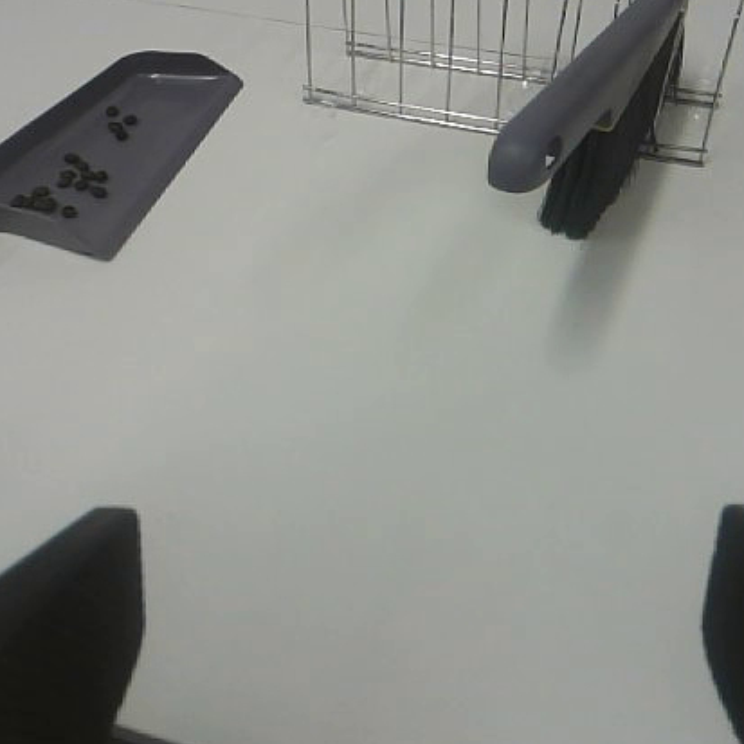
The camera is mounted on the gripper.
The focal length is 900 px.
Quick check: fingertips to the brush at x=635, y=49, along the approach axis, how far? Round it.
Ignoring sideways offset, the brush at x=635, y=49 is ahead of the fingertips along the tool axis by 16 inches.
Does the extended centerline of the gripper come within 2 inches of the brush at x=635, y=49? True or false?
false
